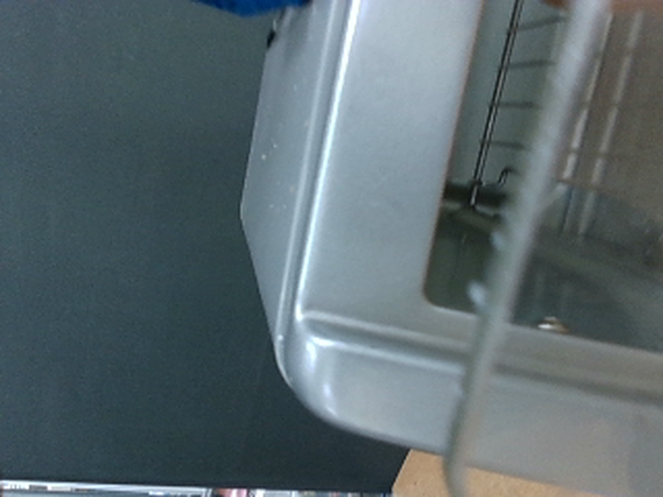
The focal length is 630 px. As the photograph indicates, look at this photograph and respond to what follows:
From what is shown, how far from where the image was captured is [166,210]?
0.521 metres

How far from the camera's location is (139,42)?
46.3cm

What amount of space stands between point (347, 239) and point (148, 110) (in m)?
0.409

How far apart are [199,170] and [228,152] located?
0.028 metres

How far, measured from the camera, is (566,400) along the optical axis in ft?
0.364

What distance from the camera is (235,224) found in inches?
21.08

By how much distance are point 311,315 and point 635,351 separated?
6.0cm

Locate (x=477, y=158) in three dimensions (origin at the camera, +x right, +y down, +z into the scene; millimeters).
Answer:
(72, -47, 336)

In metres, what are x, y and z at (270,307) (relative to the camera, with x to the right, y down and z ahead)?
(-0.016, 0.014, 0.143)

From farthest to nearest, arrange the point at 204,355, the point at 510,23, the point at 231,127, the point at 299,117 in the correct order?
the point at 204,355, the point at 231,127, the point at 510,23, the point at 299,117

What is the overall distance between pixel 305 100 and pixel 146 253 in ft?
1.406

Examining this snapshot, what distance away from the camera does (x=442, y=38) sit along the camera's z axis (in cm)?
11.2

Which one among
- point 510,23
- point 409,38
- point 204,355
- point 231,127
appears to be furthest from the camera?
point 204,355

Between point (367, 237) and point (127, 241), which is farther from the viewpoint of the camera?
point (127, 241)

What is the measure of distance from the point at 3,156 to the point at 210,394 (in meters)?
0.279

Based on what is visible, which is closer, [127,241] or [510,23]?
[510,23]

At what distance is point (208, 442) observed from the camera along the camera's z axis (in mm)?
638

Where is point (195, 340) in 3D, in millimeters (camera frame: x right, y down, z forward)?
(-134, 86, 581)

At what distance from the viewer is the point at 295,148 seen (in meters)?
0.143

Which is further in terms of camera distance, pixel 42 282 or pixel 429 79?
pixel 42 282

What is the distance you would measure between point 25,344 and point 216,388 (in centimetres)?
17.1

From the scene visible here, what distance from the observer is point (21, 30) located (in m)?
0.449

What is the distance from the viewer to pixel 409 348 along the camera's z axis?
0.374 ft
